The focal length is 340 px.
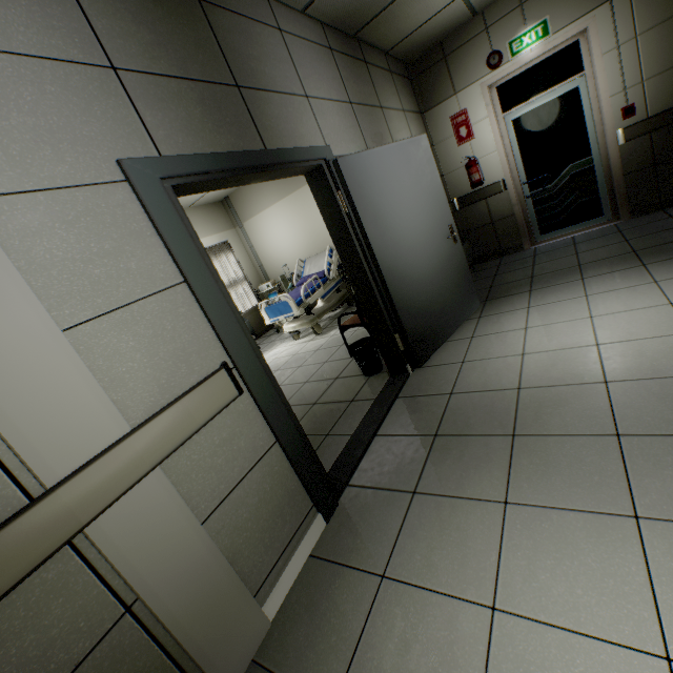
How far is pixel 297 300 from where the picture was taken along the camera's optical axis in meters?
5.77

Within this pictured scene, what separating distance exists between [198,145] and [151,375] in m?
1.27

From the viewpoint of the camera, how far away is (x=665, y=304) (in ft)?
8.60

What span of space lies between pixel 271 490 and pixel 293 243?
661 centimetres

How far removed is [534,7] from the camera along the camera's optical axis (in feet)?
14.0

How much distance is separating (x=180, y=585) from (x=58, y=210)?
1.53m

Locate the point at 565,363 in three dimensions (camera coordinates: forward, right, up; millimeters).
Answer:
(2486, 1690, -198)

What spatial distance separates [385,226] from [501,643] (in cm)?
282

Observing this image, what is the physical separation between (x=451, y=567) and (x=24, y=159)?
7.81 feet

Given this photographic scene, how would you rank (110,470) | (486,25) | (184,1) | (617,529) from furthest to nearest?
(486,25), (184,1), (617,529), (110,470)

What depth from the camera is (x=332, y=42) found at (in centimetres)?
330

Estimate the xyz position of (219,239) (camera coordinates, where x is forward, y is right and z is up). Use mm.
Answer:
(7918, -2759, 2289)

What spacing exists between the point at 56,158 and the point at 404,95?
483 cm

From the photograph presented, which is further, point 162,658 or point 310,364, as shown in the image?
point 310,364

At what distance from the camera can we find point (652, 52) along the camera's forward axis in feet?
13.1

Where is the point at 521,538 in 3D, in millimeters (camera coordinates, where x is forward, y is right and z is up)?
(1509, 827, -908)

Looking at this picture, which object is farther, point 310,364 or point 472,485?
point 310,364

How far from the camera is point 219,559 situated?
1490 mm

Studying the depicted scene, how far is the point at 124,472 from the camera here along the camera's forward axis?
4.09 feet

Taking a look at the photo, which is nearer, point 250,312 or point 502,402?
point 502,402

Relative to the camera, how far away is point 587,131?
466 cm

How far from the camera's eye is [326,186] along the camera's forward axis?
2826 mm

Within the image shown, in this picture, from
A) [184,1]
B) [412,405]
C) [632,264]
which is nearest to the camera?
[184,1]
